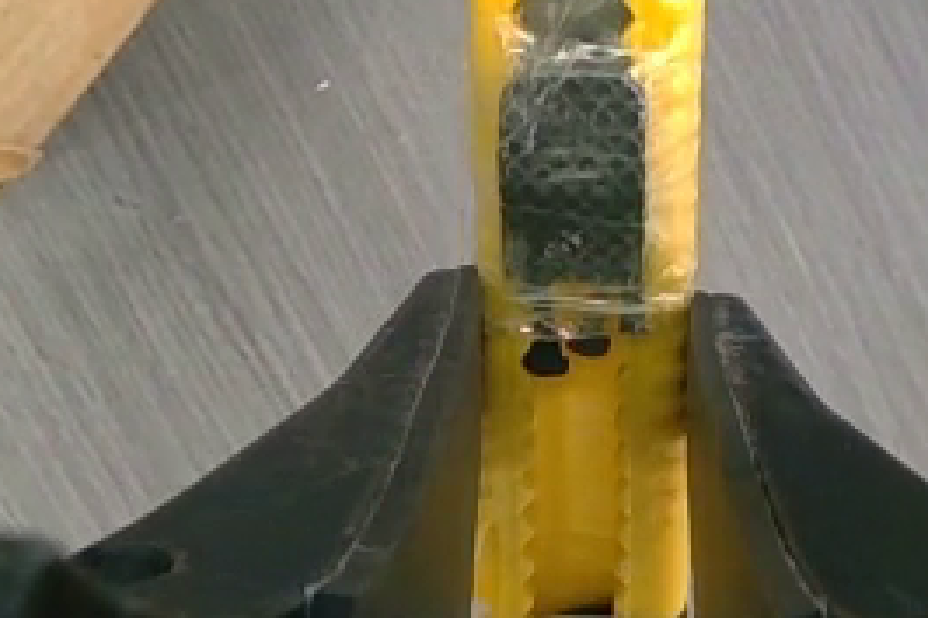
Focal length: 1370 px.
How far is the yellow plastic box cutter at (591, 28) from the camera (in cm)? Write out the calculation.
Physical size ~ 2.2 cm
Edges: (471, 25), (701, 32)
Size in pixels = sqrt((701 - 471)**2 + (32 - 25)**2) = 230 px
Depth = focal length * physical size / size in pixels = 1370 * 2.2 / 230 = 13.1 cm
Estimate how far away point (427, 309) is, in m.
0.130
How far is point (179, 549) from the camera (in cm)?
7.4
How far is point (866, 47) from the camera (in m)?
0.434
